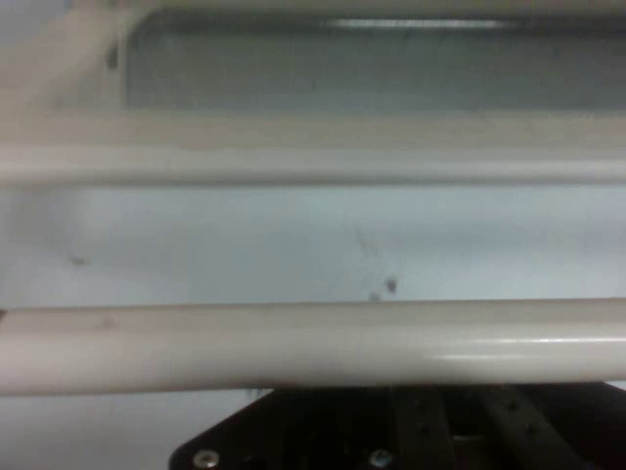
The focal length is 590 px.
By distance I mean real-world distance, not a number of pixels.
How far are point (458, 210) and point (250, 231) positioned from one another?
117 mm

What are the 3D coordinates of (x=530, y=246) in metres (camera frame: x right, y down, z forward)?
(0.119, 0.007, 0.328)

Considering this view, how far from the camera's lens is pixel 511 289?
1.048 ft

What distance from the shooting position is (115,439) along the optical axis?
0.281 metres

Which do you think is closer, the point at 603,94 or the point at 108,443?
the point at 108,443

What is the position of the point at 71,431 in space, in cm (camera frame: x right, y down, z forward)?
(-11.4, 9.3, 28.2)

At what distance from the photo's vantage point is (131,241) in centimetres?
31.9

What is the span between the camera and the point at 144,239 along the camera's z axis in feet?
1.049

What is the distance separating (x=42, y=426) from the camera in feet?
0.924

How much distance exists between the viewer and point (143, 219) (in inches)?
12.72

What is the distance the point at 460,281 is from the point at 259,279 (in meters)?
0.108

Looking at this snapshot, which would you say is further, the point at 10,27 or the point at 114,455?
the point at 10,27

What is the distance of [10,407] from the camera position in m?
0.285

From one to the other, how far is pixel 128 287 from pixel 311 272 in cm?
9.6

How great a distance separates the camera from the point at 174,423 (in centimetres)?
28.6

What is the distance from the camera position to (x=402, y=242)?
32.6 centimetres

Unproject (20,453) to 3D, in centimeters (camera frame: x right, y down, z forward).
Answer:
(-13.6, 10.2, 27.7)

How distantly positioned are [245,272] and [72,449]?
0.116 metres

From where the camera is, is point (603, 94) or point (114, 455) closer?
point (114, 455)

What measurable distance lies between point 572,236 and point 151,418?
0.242m

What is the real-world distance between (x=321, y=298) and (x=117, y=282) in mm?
107
